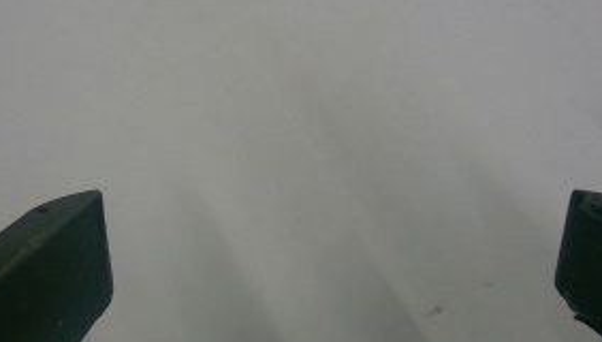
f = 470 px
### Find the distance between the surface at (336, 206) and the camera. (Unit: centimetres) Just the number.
15.3

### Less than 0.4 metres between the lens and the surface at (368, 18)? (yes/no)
yes

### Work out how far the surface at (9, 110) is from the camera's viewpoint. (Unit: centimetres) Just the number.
17.2

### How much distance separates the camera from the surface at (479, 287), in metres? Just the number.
0.141

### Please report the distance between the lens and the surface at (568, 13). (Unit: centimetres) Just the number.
19.4

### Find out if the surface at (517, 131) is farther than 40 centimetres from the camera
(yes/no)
no

